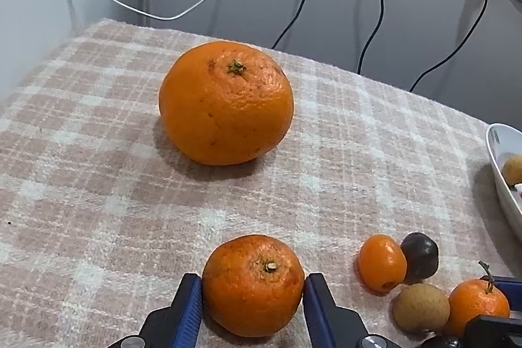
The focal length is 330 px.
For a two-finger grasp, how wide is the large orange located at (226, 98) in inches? About 2.7 inches.
